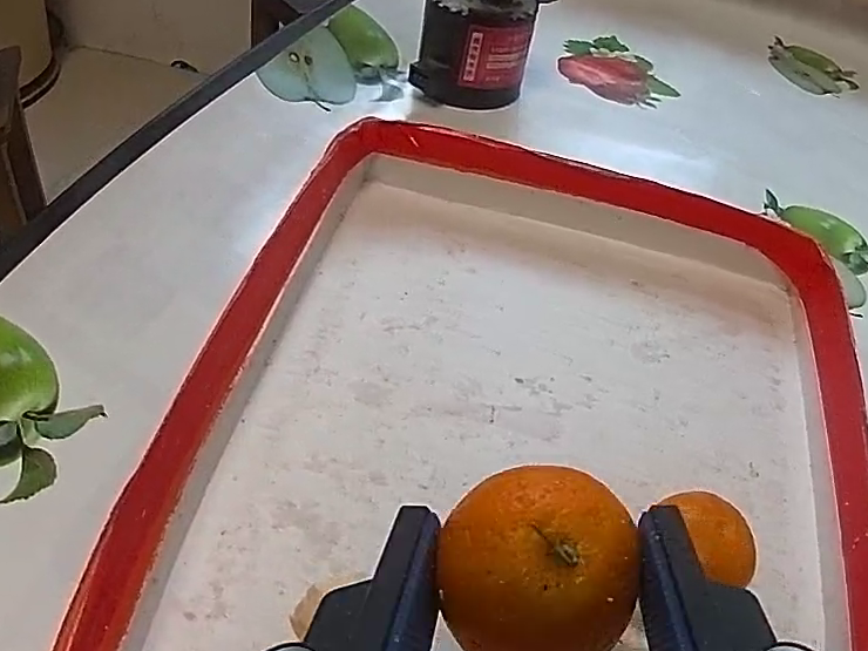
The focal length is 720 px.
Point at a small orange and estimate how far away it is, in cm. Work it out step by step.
Location: (536, 557)
Endpoints: (435, 571), (637, 571)
Apparent size = 637 − 435 = 202 px
True size ≈ 3.1 cm
Distance from the camera = focal length × true size / apparent size = 720 × 3.1 / 202 = 11.0 cm
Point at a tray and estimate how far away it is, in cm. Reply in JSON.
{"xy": [458, 309], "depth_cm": 25.7}
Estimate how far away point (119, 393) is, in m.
0.203
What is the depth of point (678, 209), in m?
0.291
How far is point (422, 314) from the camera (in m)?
0.252
